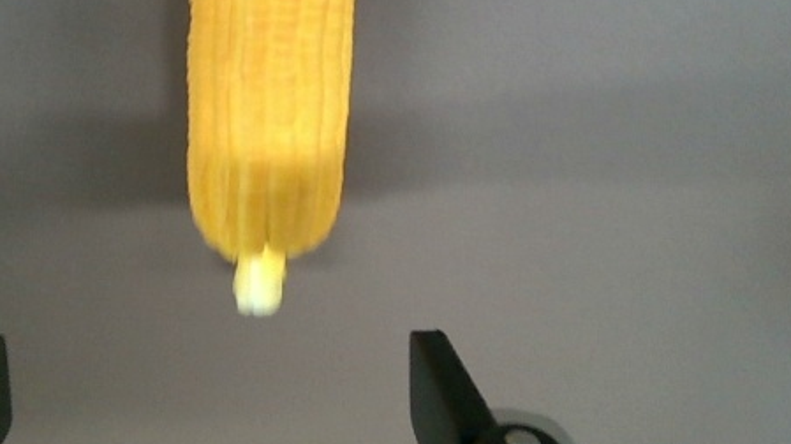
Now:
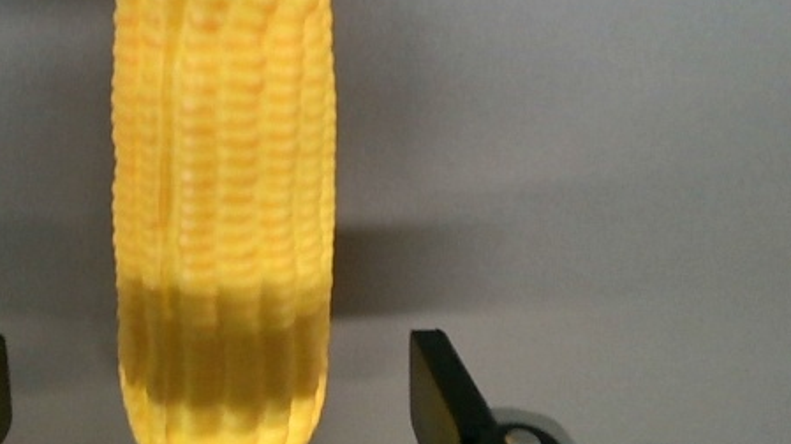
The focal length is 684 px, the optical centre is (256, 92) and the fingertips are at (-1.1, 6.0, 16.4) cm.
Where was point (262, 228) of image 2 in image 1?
[300, 60]
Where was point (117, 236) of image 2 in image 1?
[190, 74]
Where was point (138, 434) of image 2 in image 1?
[199, 223]
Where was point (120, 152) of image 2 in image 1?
[196, 8]
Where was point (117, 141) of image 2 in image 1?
[194, 1]
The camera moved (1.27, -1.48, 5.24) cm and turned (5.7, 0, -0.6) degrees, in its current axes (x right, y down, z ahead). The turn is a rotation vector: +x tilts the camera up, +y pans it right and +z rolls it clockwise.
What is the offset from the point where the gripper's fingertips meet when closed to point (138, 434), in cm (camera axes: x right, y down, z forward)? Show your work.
Match in image 1: (199, 223)
Lens distortion: small
With the camera's turn undone = (199, 223) rotated by (-5.7, 0, 0.6) degrees = (196, 295)
Parallax in y = 295 - 434 = -139 px
Pixels from centre = 295 - 92 = 203 px
Depth = (focal length · move down - pixels from centre · move ahead) / parallax = (684 · (-1.48) - 203 · 5.24) / (-139) = (-1012.32 - 1063.72) / (-139) = -2076.04 / (-139) = 14.9 cm
Right of the camera = (x - centre x) · depth / focal length = (138 - 256) · 14.9 / 684 = -2.6 cm
Down from the camera = (y - centre y) · depth / focal length = (434 - 92) · 14.9 / 684 = 7.5 cm
From the fingertips = (right, down, depth) - fingertips = (-2.6, 7.5, 14.9) - (-1.1, 6.0, 16.4) = (-1.5, 1.5, -1.5) cm
Between the fingers? maybe
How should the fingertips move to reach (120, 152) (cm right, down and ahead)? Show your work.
Match in image 1: (196, 8)
Lens distortion: small
With the camera's turn undone = (196, 8) rotated by (-5.7, 0, 0.6) degrees = (197, 76)
Parallax in x = 197 - 120 = 77 px
Pixels from centre = 197 - 256 = -59 px
Depth = (focal length · move right - pixels from centre · move ahead) / parallax = (684 · 1.27 - (-59) · 5.24) / 77 = (868.68 - (-309.16)) / 77 = 1177.84 / 77 = 15.3 cm
Right of the camera = (x - centre x) · depth / focal length = (120 - 256) · 15.3 / 684 = -3.0 cm
Down from the camera = (y - centre y) · depth / focal length = (152 - 92) · 15.3 / 684 = 1.3 cm
From the fingertips = (right, down, depth) - fingertips = (-3.0, 1.3, 15.3) - (-1.1, 6.0, 16.4) = (-1.9, -4.7, -1.1) cm
Between the fingers? no
